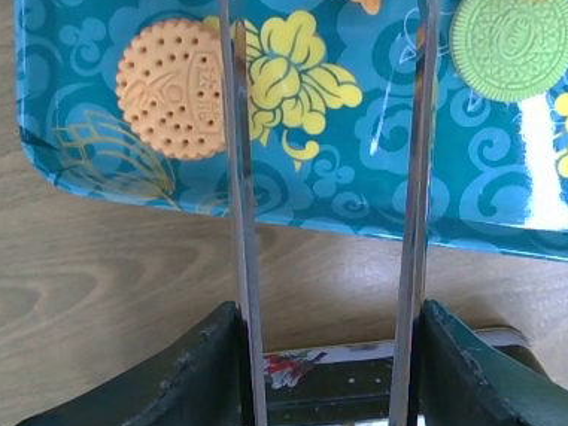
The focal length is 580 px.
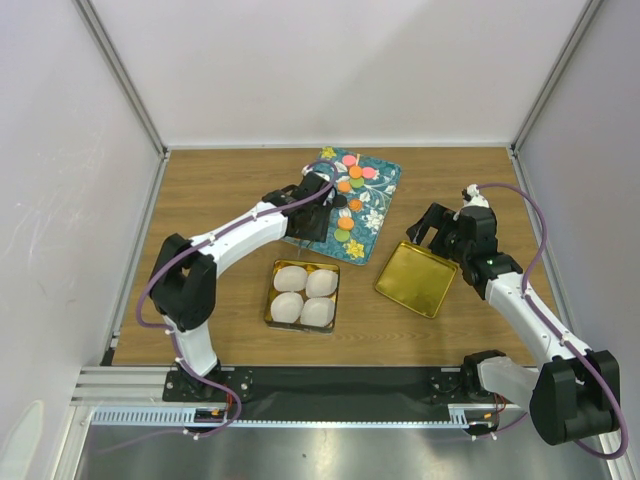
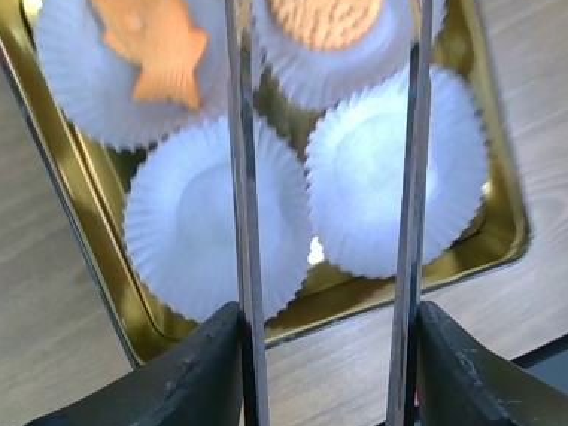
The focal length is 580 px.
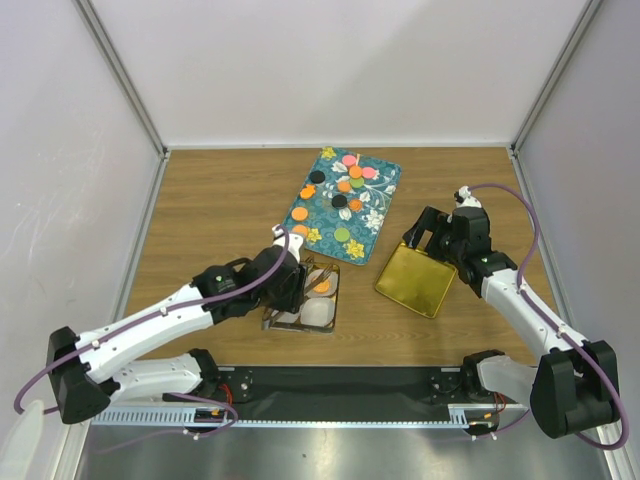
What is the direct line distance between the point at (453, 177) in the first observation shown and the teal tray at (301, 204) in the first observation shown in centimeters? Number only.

6.0

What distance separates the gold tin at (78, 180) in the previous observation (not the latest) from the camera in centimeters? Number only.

23.9

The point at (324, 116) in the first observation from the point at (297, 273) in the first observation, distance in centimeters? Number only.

6.5

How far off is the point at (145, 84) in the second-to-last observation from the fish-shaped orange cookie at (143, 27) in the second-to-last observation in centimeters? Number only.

2.2

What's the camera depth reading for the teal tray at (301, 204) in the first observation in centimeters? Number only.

22.5

